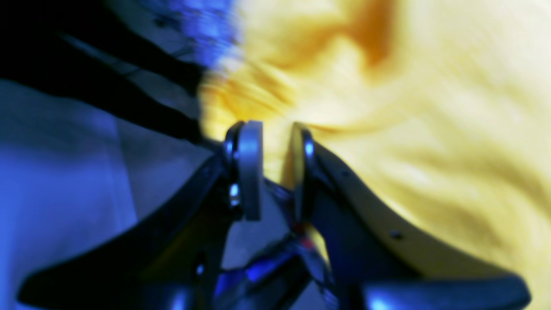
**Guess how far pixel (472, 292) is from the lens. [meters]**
0.038

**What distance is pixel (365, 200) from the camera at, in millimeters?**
70

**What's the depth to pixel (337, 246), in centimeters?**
7.7

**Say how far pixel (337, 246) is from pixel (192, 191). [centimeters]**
5.0

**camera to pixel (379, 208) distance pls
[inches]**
2.6

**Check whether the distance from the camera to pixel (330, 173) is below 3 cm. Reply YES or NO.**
NO.

